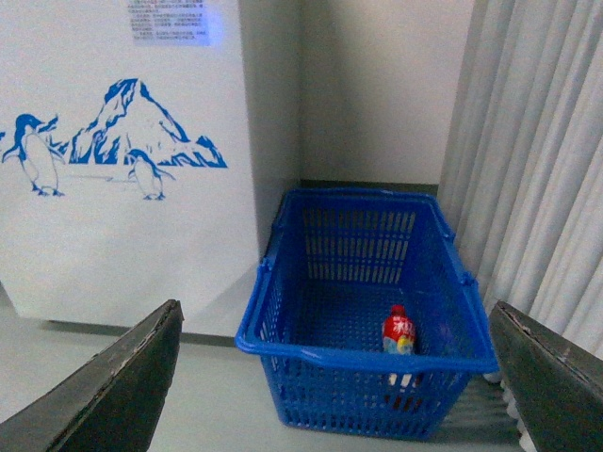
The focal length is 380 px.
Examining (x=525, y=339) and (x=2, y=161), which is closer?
(x=525, y=339)

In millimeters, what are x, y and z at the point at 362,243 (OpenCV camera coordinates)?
(141, 30, 875)

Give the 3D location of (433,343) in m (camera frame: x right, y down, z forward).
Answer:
(0.235, 0.201, 0.665)

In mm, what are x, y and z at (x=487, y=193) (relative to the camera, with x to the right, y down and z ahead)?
(350, -70, 703)

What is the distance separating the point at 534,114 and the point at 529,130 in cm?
2.5

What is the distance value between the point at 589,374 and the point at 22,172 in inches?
27.44

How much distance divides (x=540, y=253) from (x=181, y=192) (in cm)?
53.4

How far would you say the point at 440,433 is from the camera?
0.649m

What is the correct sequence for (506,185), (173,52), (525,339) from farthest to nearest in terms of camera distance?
(506,185) → (173,52) → (525,339)

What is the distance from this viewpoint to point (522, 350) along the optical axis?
3.41 inches

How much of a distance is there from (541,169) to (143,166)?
22.15 inches

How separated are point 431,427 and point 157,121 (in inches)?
24.13

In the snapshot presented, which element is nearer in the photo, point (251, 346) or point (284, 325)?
point (251, 346)

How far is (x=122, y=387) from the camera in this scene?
0.073 meters

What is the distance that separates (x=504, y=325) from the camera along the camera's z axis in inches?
3.66

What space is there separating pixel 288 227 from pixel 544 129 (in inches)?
17.45

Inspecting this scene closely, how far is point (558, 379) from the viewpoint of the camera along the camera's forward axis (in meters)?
0.076

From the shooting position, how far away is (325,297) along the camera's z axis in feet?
2.898

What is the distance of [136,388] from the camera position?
0.254 feet

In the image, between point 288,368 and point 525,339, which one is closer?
point 525,339

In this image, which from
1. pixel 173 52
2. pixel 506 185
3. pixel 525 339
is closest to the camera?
pixel 525 339

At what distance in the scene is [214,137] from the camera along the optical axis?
0.516 meters

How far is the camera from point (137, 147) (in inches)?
21.00
